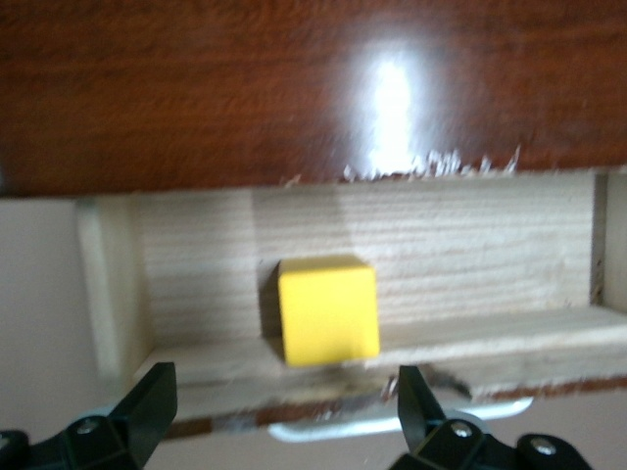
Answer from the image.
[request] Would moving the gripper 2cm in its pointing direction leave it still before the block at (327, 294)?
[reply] Yes.
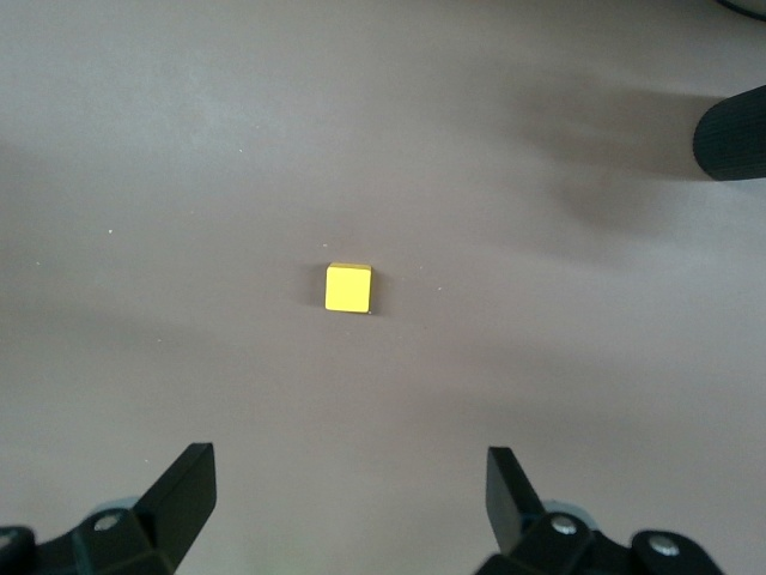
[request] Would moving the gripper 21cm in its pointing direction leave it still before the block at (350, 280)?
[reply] Yes.
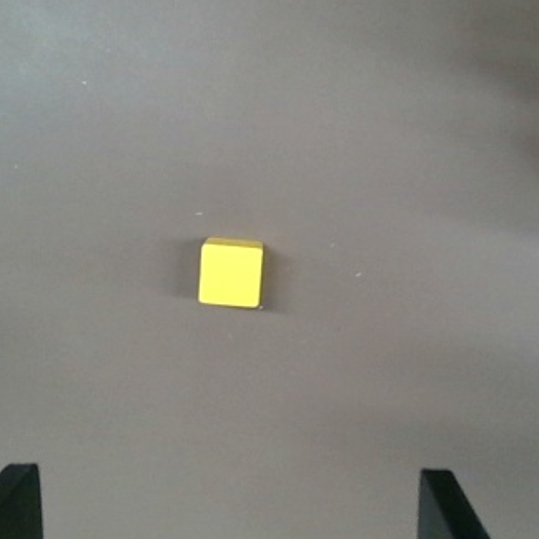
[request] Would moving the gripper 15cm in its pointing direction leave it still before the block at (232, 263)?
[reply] Yes.
